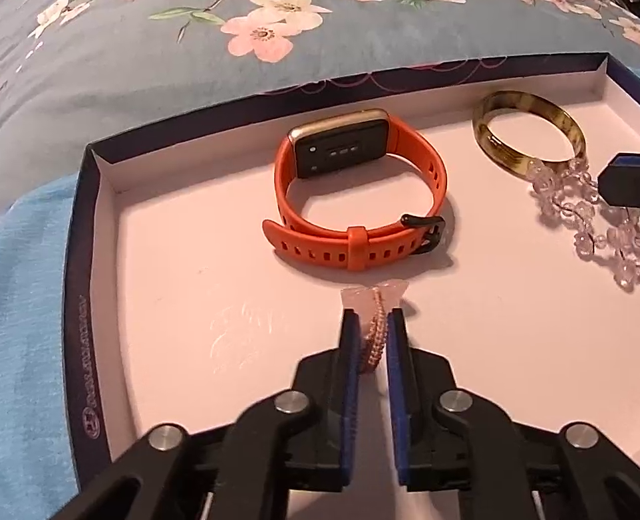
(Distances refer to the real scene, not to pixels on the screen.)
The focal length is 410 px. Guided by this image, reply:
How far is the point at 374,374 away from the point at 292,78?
0.921ft

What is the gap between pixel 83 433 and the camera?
0.091 metres

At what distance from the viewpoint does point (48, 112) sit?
302 millimetres

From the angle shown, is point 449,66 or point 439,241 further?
point 449,66

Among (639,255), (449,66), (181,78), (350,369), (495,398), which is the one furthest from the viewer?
(181,78)

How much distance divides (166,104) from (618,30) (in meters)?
0.679

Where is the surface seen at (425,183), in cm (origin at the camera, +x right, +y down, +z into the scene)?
(4.4, -3.2, 16.7)

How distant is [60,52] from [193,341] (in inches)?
16.50

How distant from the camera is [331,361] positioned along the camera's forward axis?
0.328 ft

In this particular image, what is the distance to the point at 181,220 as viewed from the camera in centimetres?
16.2

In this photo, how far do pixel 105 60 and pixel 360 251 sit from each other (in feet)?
1.149

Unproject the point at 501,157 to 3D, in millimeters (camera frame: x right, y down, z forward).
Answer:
(82, -46, 169)

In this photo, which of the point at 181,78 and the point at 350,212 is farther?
the point at 181,78

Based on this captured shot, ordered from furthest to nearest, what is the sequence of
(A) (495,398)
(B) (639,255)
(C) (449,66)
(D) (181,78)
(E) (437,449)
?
(D) (181,78), (C) (449,66), (B) (639,255), (A) (495,398), (E) (437,449)

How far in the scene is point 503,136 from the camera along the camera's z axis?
0.599 ft

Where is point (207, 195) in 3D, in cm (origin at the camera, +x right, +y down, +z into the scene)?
(-4.8, -2.6, 16.9)

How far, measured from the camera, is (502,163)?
170 millimetres

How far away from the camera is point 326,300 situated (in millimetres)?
141

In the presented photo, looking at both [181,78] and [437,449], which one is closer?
[437,449]

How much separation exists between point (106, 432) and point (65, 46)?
1.463 feet

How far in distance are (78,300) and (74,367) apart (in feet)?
0.080

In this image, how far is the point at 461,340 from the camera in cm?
13.0

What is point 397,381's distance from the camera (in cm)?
8.9
